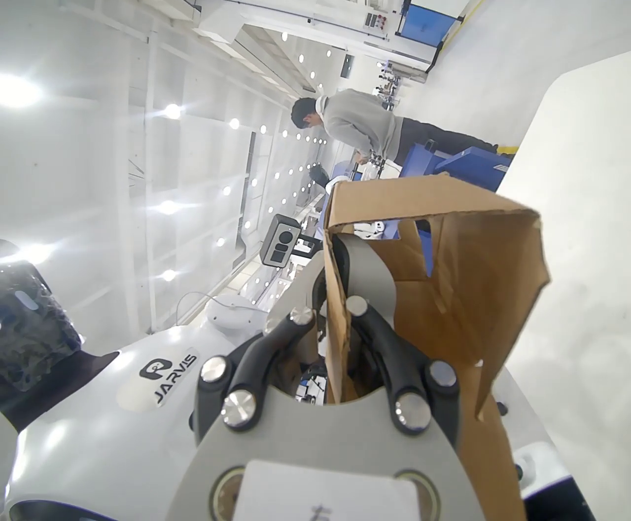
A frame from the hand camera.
From the lens, the point at 449,480 is about 5 cm away.
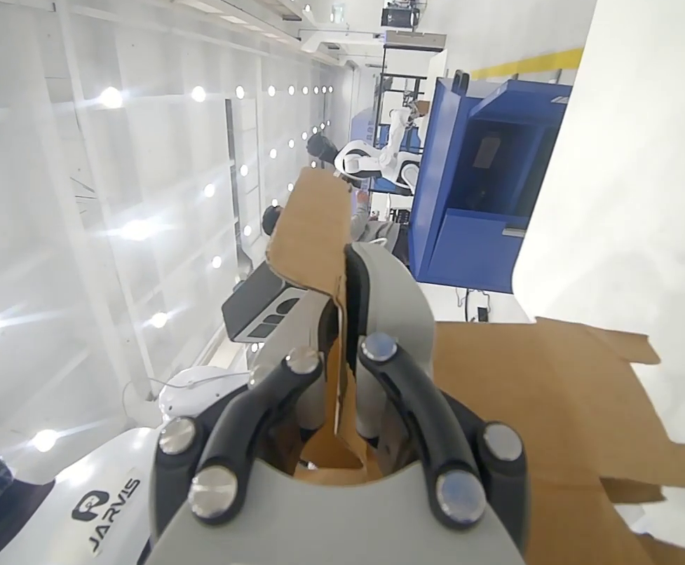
From the lens, the point at 279,62 is about 671 cm away.
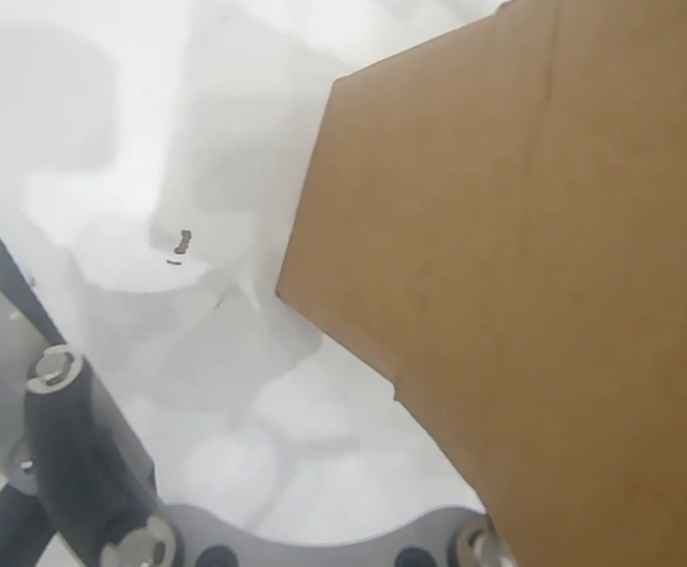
From the lens, the point at 293,109 is about 16 cm away.
